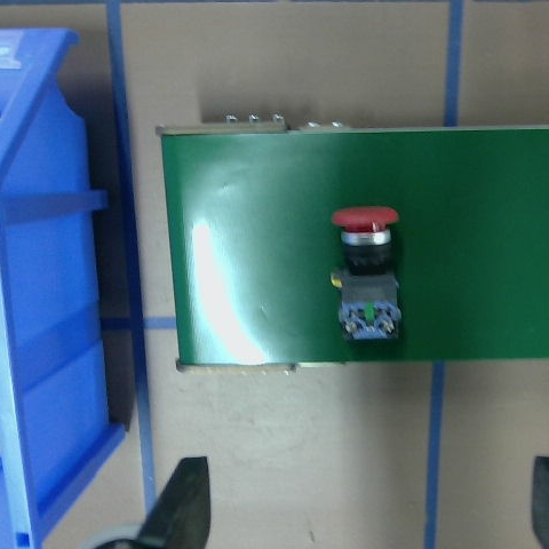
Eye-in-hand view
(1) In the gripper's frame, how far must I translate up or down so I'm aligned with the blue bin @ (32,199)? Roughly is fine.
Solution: 3 in up
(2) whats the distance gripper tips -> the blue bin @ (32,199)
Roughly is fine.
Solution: 10 in
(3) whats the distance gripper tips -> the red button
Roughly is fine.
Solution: 7 in
